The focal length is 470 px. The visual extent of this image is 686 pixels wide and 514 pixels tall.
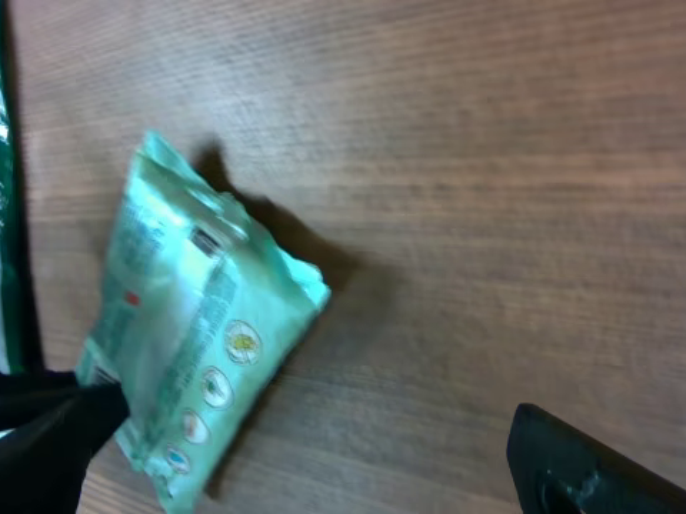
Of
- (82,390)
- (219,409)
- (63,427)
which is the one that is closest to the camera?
(63,427)

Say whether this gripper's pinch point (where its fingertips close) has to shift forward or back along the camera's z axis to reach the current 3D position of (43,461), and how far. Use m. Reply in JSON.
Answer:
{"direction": "back", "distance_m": 0.020}

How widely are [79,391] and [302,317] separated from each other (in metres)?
0.104

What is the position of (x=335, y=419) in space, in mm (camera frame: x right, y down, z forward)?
(-3, 54, 155)

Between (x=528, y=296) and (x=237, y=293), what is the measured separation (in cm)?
7.8

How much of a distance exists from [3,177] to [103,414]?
121 mm

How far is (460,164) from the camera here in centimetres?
12.7

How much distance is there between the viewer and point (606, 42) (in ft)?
0.362

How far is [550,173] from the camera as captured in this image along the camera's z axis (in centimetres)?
11.9

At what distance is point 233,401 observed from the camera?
0.460ft

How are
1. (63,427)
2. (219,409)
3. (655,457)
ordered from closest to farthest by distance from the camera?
(63,427), (655,457), (219,409)

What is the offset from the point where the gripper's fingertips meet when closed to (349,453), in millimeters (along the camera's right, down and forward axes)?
(11, 31, 61)

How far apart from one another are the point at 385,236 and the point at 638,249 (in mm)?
62

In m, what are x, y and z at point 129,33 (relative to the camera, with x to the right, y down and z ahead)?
(-0.080, -0.083, 0.164)

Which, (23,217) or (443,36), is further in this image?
(23,217)

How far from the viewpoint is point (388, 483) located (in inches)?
5.96

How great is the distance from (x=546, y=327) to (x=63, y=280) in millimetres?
197

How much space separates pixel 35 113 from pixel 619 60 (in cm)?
21.6

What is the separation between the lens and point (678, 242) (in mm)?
112

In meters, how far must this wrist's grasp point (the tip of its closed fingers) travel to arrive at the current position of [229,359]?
0.049

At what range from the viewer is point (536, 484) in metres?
0.089

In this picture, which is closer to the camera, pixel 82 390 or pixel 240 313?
pixel 240 313

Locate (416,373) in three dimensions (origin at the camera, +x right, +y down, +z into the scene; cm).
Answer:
(2.2, 3.5, 14.1)

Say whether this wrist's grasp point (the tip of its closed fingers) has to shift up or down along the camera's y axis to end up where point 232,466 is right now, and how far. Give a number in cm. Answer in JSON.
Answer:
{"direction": "down", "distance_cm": 4.7}

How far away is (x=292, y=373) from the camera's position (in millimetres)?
159

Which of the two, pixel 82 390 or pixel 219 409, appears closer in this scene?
pixel 219 409

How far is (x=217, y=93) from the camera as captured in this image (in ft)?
0.502
